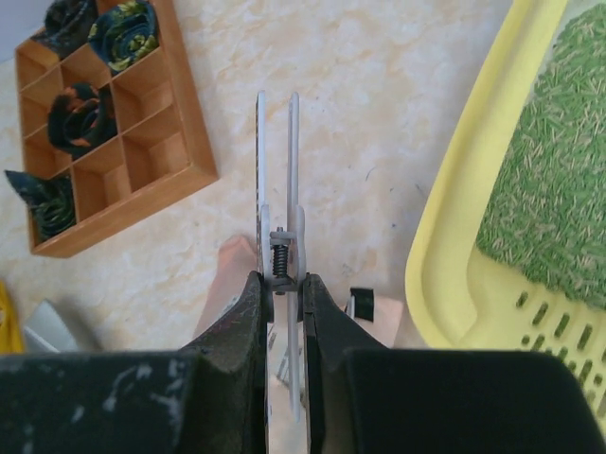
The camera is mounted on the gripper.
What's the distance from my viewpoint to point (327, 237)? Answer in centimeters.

36.9 centimeters.

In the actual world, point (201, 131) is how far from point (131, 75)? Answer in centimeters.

12.7 centimeters.

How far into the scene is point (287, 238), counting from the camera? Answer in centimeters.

15.8 centimeters.

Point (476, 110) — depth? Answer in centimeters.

24.4 centimeters.

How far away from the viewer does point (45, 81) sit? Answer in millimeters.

525 millimeters.

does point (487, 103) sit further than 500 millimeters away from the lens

No.

